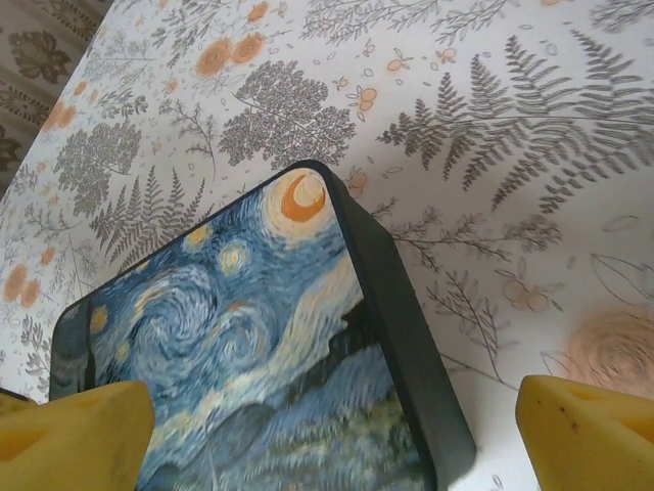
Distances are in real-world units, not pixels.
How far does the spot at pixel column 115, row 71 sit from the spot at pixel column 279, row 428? Around 46.8 cm.
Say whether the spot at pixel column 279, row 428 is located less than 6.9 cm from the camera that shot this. no
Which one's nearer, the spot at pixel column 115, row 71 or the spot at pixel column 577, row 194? The spot at pixel column 577, row 194 sits closer.
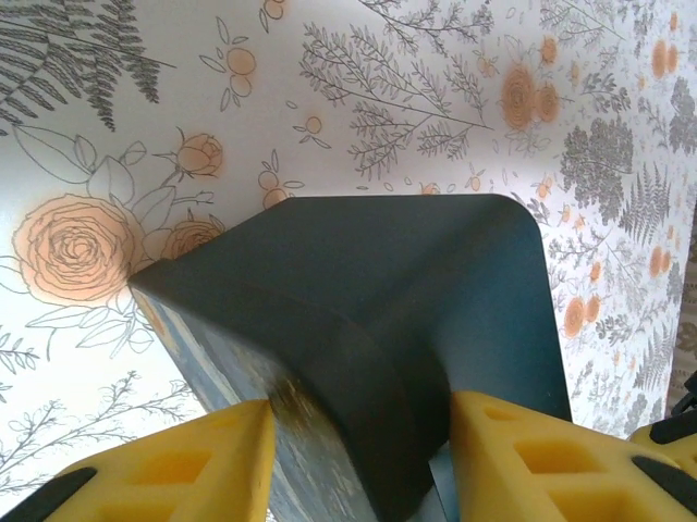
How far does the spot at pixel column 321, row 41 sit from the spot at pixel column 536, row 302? Around 16.2 cm.
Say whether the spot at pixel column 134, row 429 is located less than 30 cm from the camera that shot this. yes
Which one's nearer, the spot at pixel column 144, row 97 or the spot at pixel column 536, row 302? The spot at pixel column 536, row 302 sits closer.
